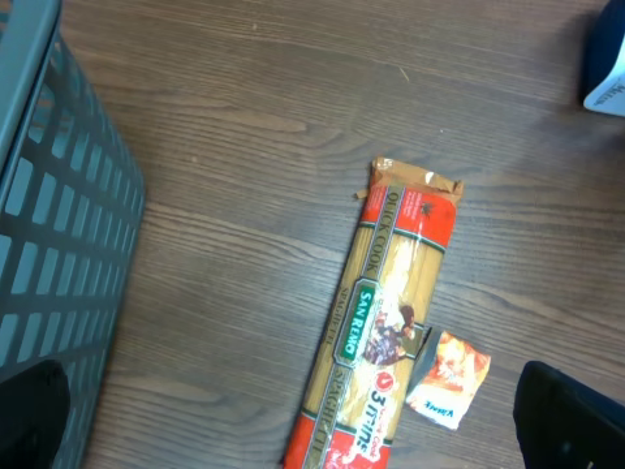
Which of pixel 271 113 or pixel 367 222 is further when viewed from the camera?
pixel 271 113

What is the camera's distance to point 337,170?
43.6 centimetres

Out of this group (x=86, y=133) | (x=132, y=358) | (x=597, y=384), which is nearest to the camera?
(x=86, y=133)

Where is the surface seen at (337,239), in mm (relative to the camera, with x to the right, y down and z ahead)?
(24, 5, 424)

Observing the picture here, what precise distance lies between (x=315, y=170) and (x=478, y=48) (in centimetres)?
22.8

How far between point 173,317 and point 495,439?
0.325 meters

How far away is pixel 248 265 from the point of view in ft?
1.357

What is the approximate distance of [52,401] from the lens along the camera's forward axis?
0.078 metres

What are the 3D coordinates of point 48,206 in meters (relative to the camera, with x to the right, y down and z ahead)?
(-0.143, -0.015, 0.220)

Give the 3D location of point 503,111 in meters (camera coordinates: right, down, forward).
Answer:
(0.202, -0.131, 0.461)

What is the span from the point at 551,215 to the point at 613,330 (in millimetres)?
125

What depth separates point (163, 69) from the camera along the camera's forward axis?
0.442 meters

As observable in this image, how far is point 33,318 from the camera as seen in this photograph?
224 millimetres

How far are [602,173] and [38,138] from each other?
1.664ft

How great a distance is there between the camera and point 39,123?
20.7 centimetres

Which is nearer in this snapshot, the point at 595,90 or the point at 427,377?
the point at 427,377

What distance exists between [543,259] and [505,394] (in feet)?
0.450

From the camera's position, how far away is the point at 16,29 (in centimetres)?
15.8

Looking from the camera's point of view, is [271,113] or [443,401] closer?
[443,401]

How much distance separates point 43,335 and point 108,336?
122mm

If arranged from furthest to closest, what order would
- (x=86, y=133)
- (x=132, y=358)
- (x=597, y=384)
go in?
(x=597, y=384)
(x=132, y=358)
(x=86, y=133)

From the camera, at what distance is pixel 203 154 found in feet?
1.409

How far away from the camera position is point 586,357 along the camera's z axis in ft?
1.385
